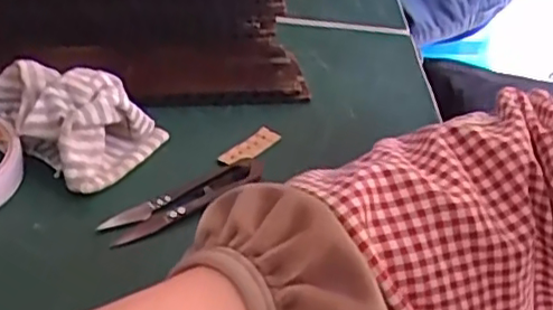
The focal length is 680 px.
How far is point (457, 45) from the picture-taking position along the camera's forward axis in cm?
131.7

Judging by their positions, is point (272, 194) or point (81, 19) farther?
point (81, 19)

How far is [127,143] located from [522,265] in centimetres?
24.1

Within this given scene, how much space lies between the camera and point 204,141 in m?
0.445

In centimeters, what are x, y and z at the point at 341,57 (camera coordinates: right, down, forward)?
(5.2, -7.8, 54.1)

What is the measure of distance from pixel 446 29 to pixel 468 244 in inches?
40.35

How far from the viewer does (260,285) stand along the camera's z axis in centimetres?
23.1

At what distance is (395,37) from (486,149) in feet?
1.004

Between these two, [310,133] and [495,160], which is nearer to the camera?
[495,160]

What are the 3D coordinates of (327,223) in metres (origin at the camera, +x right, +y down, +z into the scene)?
(0.018, 0.025, 0.247)

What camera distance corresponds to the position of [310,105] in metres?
0.482

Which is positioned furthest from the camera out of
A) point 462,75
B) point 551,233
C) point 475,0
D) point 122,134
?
point 475,0

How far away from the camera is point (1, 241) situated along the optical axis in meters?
0.351

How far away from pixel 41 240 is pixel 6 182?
3.8 centimetres

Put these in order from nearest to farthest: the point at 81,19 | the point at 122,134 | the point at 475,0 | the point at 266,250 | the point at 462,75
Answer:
the point at 266,250 → the point at 122,134 → the point at 81,19 → the point at 462,75 → the point at 475,0

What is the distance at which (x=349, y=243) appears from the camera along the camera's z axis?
0.246 m

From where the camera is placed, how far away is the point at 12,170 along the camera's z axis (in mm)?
375

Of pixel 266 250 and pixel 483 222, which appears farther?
pixel 483 222

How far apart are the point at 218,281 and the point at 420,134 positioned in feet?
0.452

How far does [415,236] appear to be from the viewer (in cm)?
27.0

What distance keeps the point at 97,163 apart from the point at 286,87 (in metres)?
0.153

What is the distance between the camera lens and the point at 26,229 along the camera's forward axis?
362mm

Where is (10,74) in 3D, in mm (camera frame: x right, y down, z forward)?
(-161, -49, 415)
